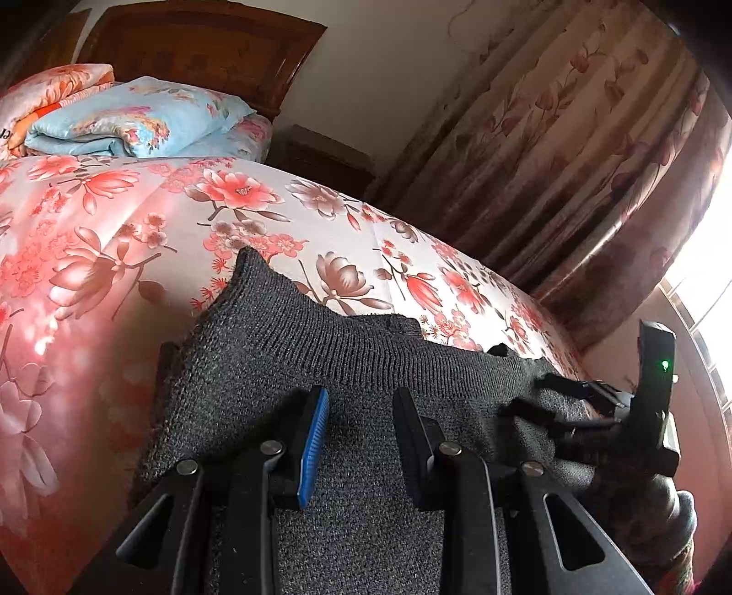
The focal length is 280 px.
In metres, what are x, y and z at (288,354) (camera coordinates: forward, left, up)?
(0.134, 0.035, -0.017)

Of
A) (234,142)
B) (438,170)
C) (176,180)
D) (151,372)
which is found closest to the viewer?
(151,372)

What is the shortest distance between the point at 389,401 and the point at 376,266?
0.156 meters

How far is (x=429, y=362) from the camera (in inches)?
7.05

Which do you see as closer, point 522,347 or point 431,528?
point 431,528

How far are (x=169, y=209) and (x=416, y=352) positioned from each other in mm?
213

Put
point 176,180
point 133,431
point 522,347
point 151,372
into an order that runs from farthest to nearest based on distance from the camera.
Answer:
point 522,347 > point 176,180 > point 151,372 > point 133,431

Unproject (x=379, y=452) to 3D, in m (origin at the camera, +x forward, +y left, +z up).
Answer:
(0.123, -0.009, -0.063)

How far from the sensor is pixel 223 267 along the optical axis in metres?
0.172

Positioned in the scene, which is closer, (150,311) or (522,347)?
(150,311)

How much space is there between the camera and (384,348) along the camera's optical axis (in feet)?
0.540

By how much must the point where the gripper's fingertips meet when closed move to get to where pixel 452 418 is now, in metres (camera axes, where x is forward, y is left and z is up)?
(0.032, -0.058, -0.027)

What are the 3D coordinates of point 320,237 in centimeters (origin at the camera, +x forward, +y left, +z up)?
(25.2, 3.6, 7.6)

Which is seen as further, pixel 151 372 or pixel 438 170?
pixel 438 170

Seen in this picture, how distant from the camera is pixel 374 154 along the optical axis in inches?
58.53

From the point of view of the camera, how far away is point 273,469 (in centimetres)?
7.0

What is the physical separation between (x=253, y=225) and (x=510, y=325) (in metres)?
0.355

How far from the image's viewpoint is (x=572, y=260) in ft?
1.670

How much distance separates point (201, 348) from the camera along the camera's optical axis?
0.325 ft

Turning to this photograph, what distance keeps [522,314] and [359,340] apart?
39.7 centimetres

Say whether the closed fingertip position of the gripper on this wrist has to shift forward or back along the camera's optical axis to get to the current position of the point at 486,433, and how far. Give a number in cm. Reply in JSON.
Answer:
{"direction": "forward", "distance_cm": 3.5}

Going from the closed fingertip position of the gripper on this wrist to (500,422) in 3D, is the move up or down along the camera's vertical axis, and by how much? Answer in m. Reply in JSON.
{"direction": "down", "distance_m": 0.040}

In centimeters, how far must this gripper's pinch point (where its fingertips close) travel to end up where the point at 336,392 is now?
1.2

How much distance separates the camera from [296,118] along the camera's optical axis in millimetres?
1273

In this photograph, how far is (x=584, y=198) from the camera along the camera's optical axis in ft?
1.559

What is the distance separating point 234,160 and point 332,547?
358 mm

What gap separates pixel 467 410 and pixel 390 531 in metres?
0.101
